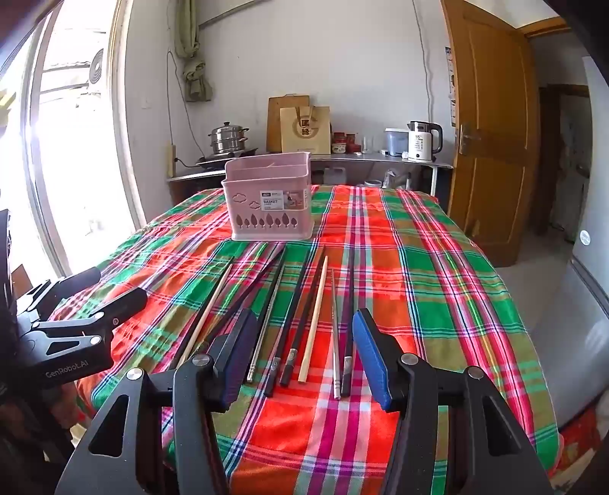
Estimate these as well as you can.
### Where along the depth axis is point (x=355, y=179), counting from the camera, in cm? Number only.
162.8

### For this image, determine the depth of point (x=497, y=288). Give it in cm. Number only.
23.8

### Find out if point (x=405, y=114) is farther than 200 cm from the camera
No

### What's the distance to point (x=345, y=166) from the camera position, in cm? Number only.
158.0

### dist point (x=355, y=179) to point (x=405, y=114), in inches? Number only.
25.2

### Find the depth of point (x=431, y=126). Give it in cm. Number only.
100.2

